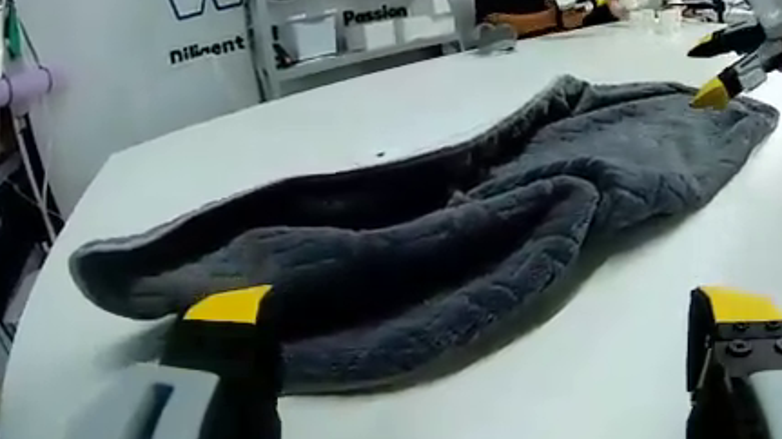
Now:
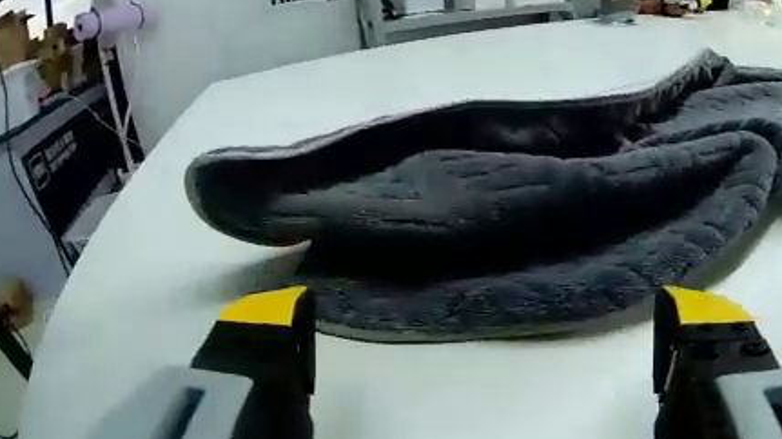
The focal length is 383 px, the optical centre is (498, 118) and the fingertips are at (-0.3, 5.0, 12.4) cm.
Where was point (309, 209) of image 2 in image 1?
[160, 289]
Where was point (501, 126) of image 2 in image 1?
[318, 198]
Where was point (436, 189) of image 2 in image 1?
[251, 267]
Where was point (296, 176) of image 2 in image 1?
[152, 260]
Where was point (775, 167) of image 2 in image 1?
[594, 211]
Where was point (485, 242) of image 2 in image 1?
[290, 311]
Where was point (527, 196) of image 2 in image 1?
[315, 271]
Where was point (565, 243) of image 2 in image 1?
[364, 309]
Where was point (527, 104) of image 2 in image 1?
[340, 174]
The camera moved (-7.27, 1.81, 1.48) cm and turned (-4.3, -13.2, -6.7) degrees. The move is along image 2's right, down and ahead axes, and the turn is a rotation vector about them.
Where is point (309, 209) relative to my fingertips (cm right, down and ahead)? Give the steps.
Same point in image 1: (160, 289)
Lens distortion: too large to triangulate
Depth ≈ 16.6 cm
Right of the camera ≈ -9.1 cm
Down from the camera ≈ 4.4 cm
From the fingertips = (right, down, depth) - fingertips = (-9.1, 4.4, 16.6) - (-0.3, 5.0, 12.4) = (-8.8, -0.6, 4.2) cm
Between the fingers? no
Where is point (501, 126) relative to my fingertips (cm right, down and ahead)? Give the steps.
Same point in image 1: (318, 198)
Lens distortion: too large to triangulate
Depth ≈ 24.0 cm
Right of the camera = (x - centre x) * depth / focal length = (501 - 498) * 24.0 / 383 = 0.2 cm
Down from the camera = (y - centre y) * depth / focal length = (126 - 118) * 24.0 / 383 = 0.5 cm
From the fingertips = (right, down, depth) - fingertips = (0.2, 0.5, 24.0) - (-0.3, 5.0, 12.4) = (0.5, -4.5, 11.6) cm
Between the fingers? no
